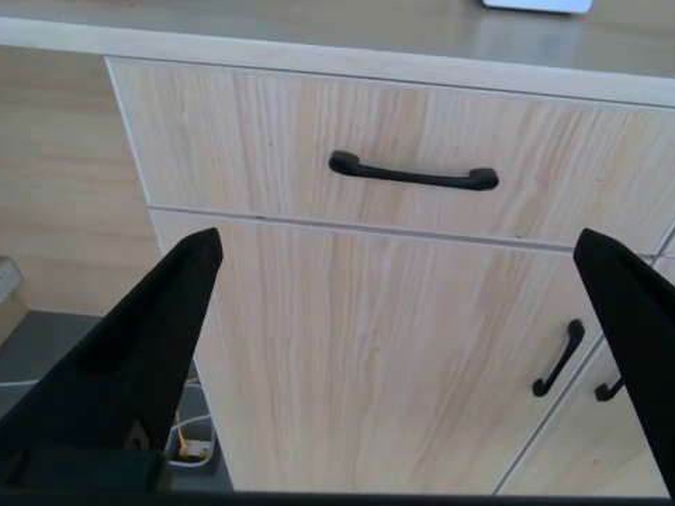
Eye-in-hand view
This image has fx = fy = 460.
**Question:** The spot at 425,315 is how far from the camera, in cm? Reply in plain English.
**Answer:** The distance from the camera to the spot at 425,315 is 47.1 centimeters.

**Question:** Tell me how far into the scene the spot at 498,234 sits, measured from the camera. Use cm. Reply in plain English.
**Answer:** In this image, the depth of the spot at 498,234 is roughly 39.3 centimeters.

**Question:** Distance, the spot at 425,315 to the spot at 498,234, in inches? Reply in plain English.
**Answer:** The vector from the spot at 425,315 to the spot at 498,234 has a length of 4.8 inches.

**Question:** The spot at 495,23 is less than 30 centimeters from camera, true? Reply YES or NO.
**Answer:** NO

